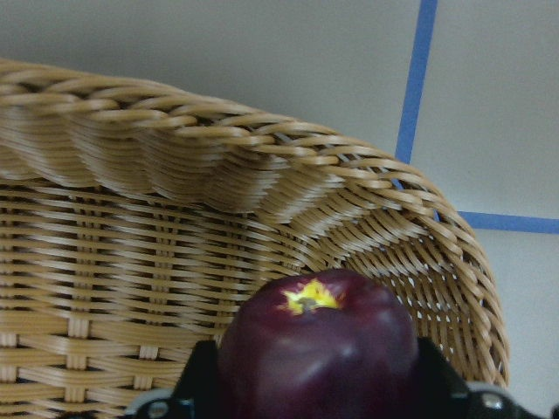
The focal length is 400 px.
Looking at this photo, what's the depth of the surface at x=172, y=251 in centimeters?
19.6 cm.
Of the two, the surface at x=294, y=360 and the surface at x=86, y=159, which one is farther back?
The surface at x=86, y=159.
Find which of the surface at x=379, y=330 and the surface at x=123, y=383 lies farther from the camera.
The surface at x=123, y=383.
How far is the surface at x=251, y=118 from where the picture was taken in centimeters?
14.1 cm.
